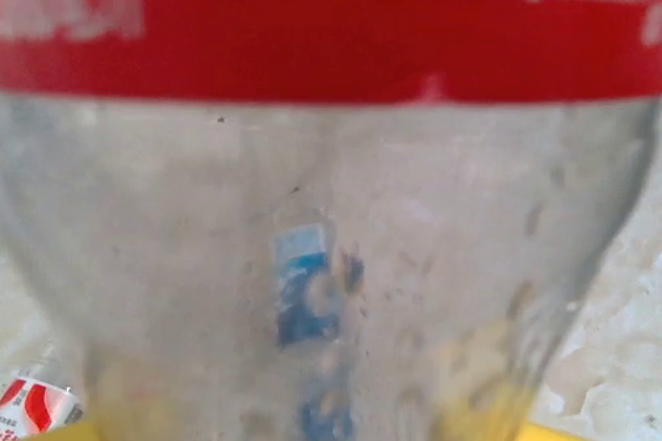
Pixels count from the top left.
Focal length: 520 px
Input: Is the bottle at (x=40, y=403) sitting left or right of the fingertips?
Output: left
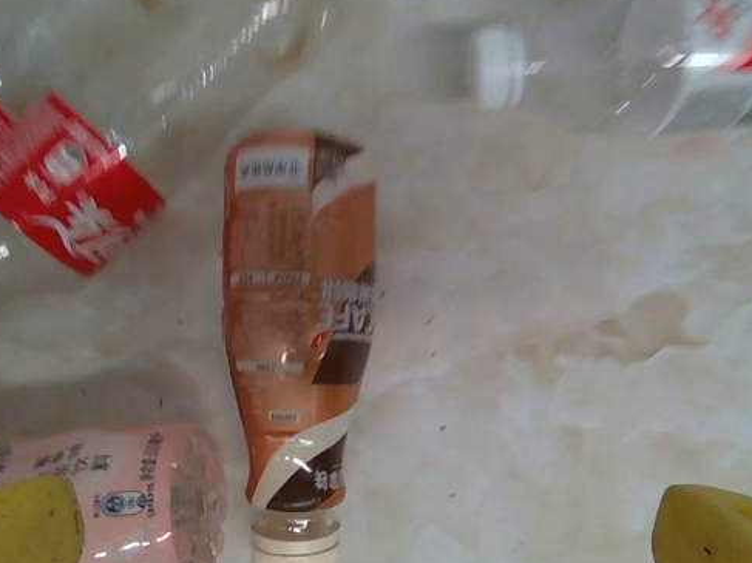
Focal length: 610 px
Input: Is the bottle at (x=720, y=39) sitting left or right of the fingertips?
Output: right
